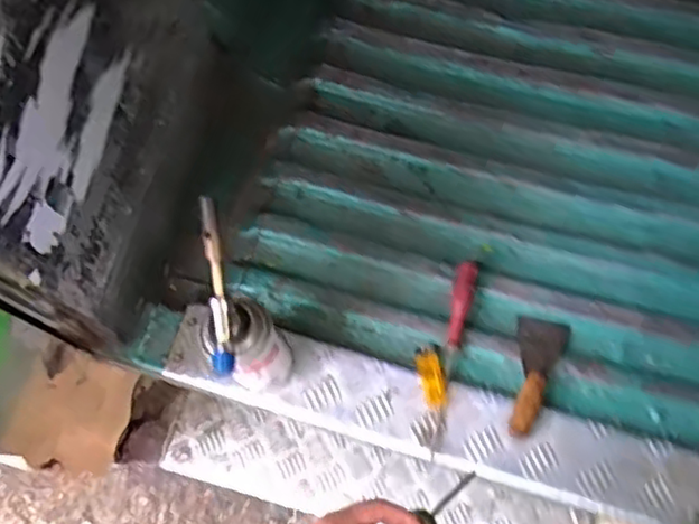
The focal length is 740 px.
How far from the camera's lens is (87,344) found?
31.11 inches

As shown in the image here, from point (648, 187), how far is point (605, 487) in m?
0.353

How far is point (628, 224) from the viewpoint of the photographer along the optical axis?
86.0 centimetres

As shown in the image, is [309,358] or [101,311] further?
[309,358]

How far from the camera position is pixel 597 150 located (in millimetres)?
873

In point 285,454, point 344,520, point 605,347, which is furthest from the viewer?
point 285,454

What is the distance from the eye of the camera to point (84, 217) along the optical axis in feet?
2.177

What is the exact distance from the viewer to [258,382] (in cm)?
80.3

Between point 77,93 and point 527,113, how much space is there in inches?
20.63

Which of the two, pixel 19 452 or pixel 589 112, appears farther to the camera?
pixel 589 112

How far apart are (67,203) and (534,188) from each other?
520 millimetres

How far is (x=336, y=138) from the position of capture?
0.898 m

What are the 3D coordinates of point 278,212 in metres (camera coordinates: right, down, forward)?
(-0.084, -0.059, 0.873)

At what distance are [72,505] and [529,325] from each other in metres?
0.818

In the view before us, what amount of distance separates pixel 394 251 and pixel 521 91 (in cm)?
25.5

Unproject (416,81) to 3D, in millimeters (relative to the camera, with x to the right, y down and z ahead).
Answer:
(83, -226, 917)

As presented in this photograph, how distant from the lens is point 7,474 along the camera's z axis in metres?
1.215

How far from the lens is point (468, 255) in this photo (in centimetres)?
86.1

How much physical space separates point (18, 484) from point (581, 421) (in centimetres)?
91.9

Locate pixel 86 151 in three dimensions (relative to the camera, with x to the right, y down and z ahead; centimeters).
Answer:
(-22.9, -9.6, 64.5)

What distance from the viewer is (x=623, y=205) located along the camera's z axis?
864 mm

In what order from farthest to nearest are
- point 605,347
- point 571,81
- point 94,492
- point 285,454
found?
1. point 94,492
2. point 285,454
3. point 571,81
4. point 605,347

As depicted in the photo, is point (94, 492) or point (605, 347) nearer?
point (605, 347)
